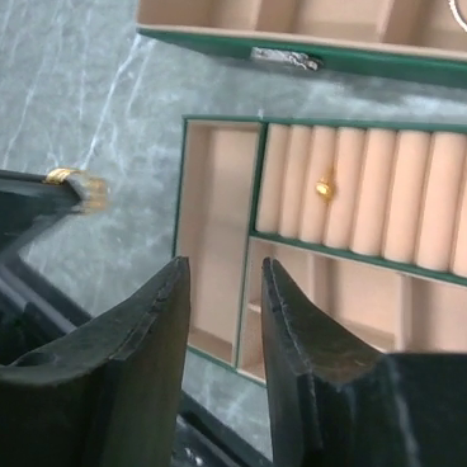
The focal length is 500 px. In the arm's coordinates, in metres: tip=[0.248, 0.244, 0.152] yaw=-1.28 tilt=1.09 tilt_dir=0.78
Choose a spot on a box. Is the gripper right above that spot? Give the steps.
Box: pixel (407, 229)
Going straight down, the gripper lands at: (401, 250)
Offset right in the image ≈ 0.003 m
Offset up in the image ≈ 0.011 m
Image right, in the arm's axes = (cos(yaw), sin(yaw)) = (cos(-1.28), sin(-1.28)) = (0.287, -0.958)
Image up, in the arm's axes = (-sin(yaw), cos(yaw)) = (0.958, 0.287)
Move = offset right × image right + offset up × image up = 0.003 × (0.287, -0.958) + 0.011 × (0.958, 0.287) = (0.011, 0.000) m
New position = tip + move = (0.248, 0.244) + (0.011, 0.000) = (0.259, 0.244) m
Distance to move = √(0.011² + 0.000²) = 0.011 m
Lined up (within 0.02 m)? 0.011 < 0.02, so yes
